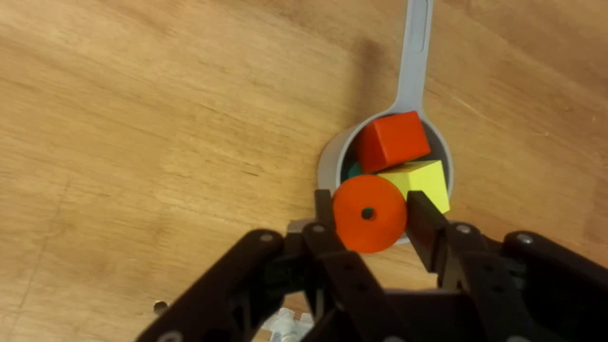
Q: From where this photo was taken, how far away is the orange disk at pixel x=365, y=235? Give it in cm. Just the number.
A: 16.4
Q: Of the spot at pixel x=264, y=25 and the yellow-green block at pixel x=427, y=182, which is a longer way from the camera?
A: spot at pixel x=264, y=25
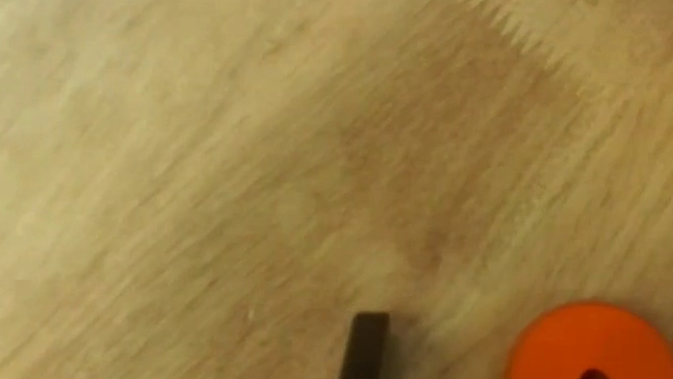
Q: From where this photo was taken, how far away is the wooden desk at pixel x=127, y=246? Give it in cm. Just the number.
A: 17.6
